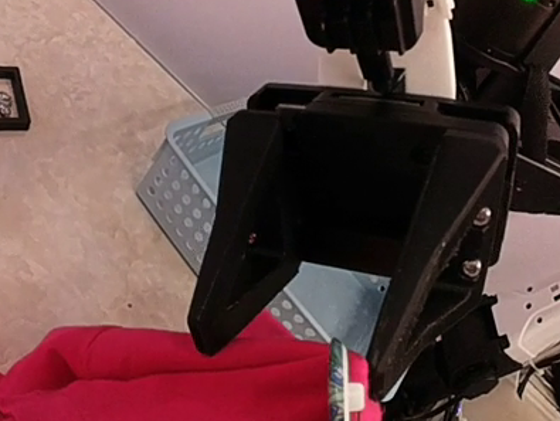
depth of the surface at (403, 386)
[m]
It's 0.499 metres away.
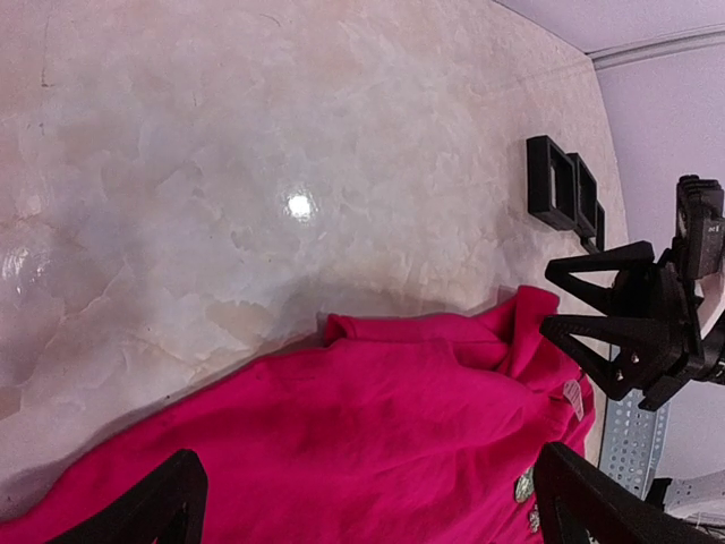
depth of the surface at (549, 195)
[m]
It's 0.296 metres away.
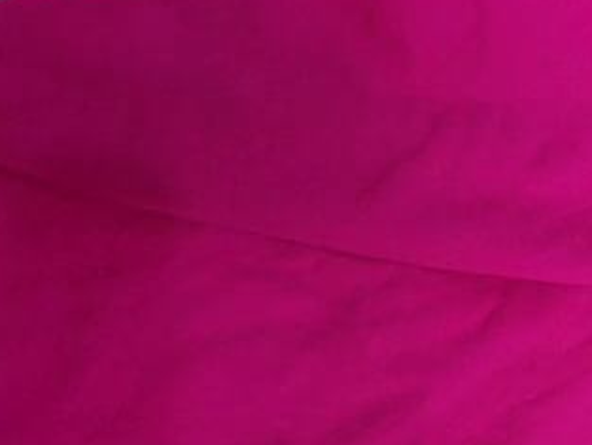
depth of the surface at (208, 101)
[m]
It's 0.166 metres away.
